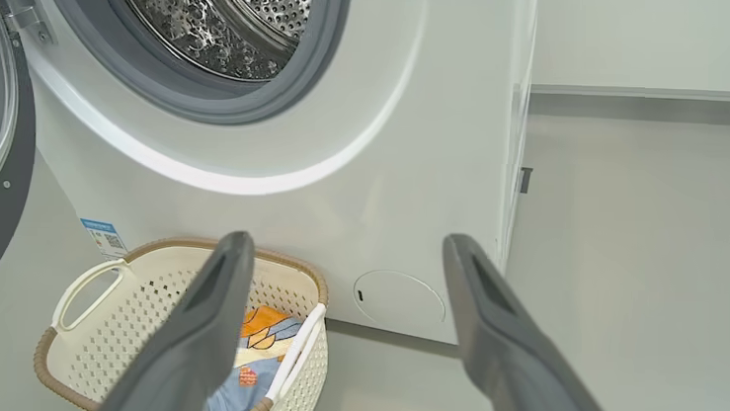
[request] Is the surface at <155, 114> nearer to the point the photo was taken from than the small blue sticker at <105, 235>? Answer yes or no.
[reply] yes
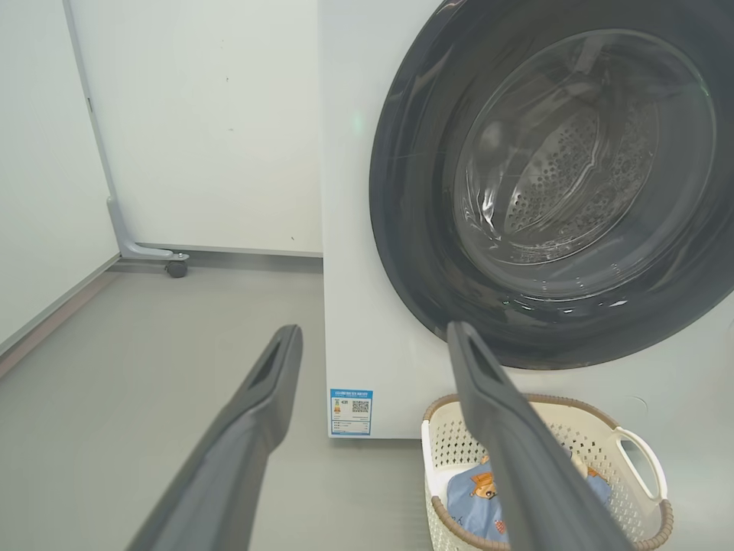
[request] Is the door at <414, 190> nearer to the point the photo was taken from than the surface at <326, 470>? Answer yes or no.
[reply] yes
